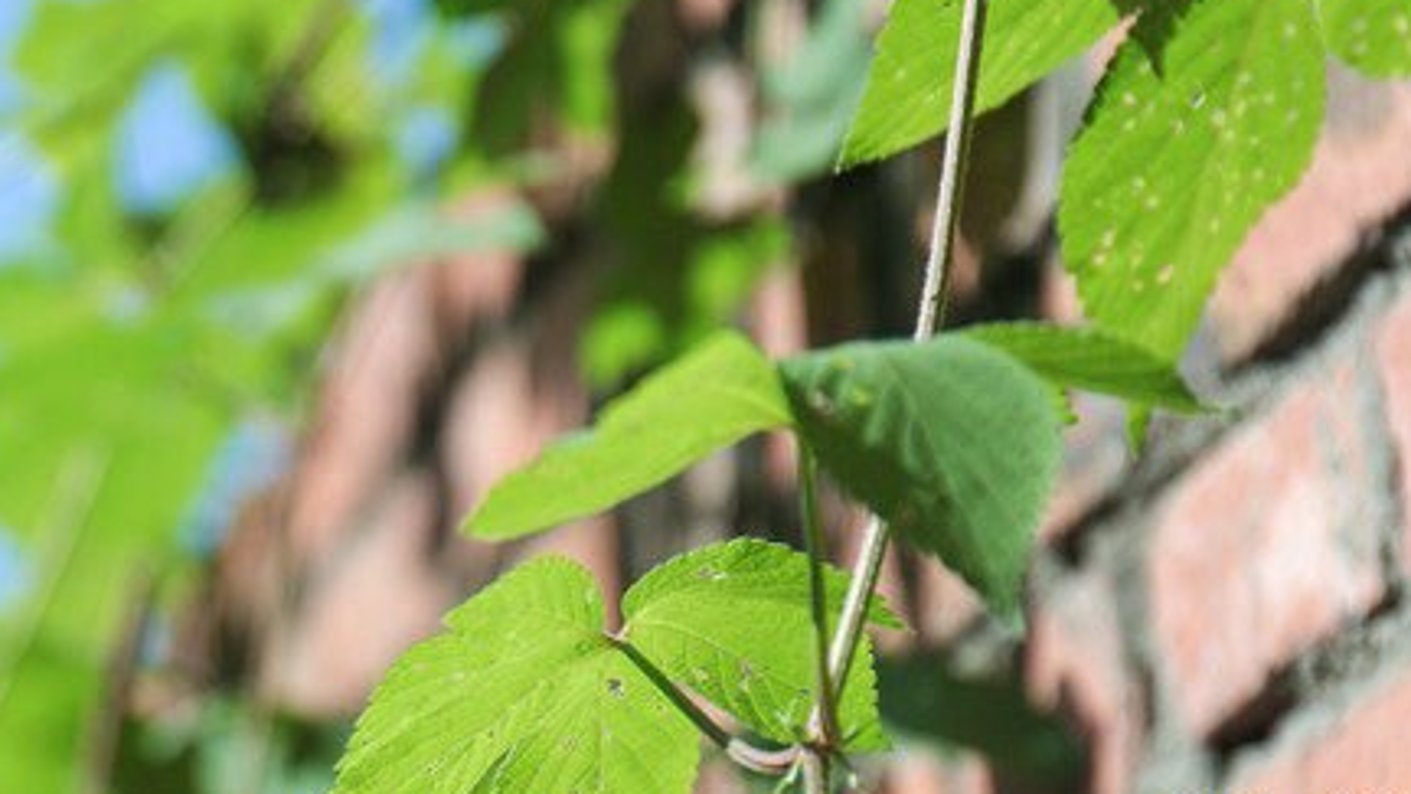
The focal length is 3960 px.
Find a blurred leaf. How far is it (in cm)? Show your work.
Pixel: (641, 439)
Endpoints: (468, 534), (772, 367)
Size in the image = √((772 - 468)² + (534 - 367)²) = 347 px
Real size ≈ 5.7 cm
Distance from the camera = focal length · real size / size in the image = 3960 · 5.7 / 347 = 65.0 cm
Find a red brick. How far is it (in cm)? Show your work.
Pixel: (1265, 550)
Endpoints: (1187, 717), (1347, 367)
Size in the image = √((1347 - 1187)² + (717 - 367)²) = 385 px
Real size ≈ 8.8 cm
Distance from the camera = focal length · real size / size in the image = 3960 · 8.8 / 385 = 90.5 cm
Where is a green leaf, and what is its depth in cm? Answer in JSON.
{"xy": [527, 736], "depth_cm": 68.9}
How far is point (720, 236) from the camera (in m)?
1.24
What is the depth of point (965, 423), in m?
0.62
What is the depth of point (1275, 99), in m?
0.71
